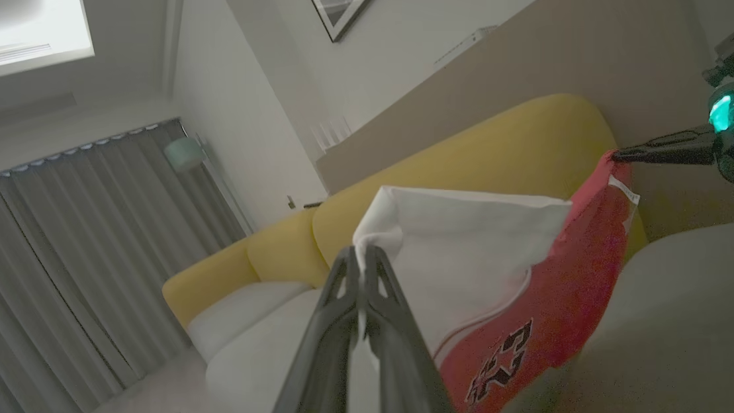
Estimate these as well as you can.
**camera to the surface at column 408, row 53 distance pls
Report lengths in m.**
1.404 m

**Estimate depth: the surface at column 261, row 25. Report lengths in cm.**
179.2 cm

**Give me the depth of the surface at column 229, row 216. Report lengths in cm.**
329.4 cm

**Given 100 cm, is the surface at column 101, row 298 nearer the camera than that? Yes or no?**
no

